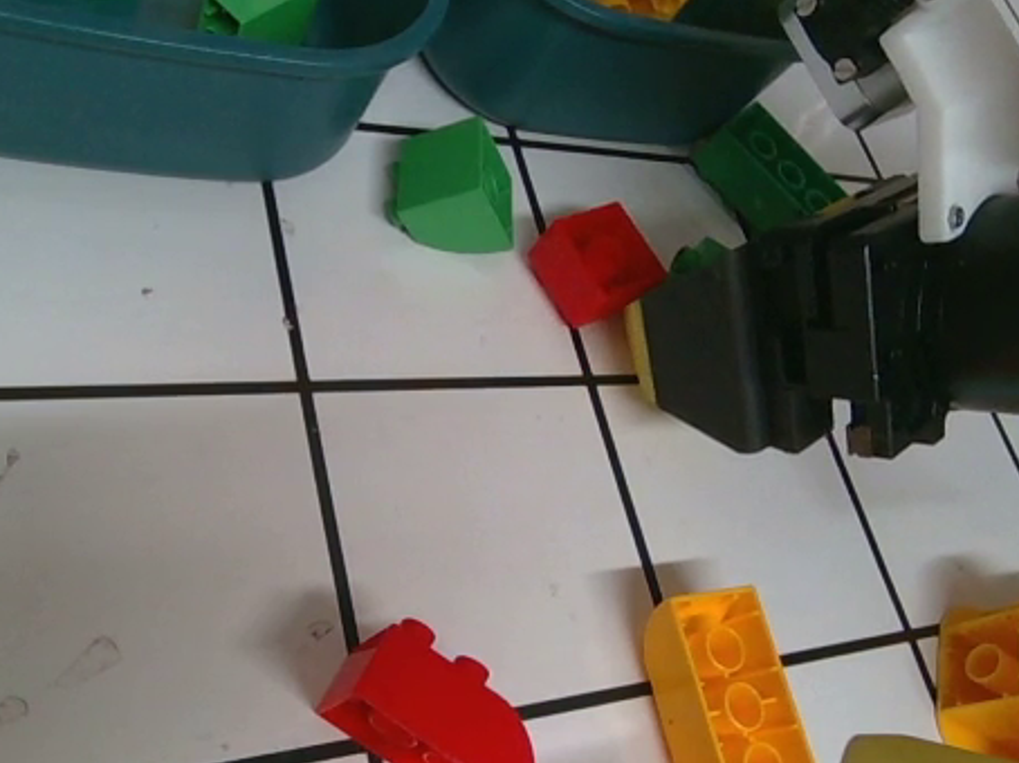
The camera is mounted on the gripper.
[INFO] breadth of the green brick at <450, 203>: 3.9 centimetres
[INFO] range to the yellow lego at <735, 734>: 24.1 centimetres
